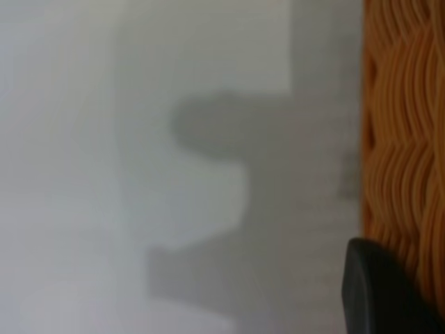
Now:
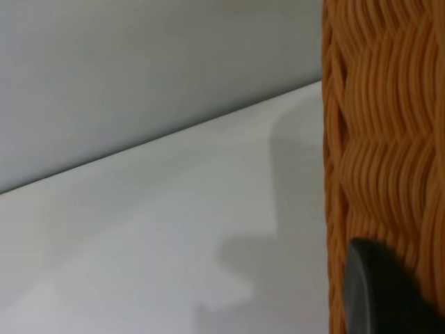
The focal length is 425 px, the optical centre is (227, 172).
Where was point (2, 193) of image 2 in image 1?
out of view
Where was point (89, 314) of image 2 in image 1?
out of view
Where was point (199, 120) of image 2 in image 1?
out of view
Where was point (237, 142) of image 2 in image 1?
out of view
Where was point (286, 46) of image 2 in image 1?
out of view
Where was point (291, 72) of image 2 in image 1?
out of view
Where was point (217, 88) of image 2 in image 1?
out of view
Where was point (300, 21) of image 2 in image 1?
out of view
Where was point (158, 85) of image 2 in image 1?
out of view
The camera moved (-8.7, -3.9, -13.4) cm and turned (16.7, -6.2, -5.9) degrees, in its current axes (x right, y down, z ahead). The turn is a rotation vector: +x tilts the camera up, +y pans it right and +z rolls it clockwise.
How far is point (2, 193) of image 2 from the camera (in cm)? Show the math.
Same point in image 1: out of view, so can't triangulate
Estimated depth ≈ 45.0 cm
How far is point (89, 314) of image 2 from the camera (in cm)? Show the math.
Same point in image 1: out of view, so can't triangulate
Estimated depth ≈ 37.7 cm
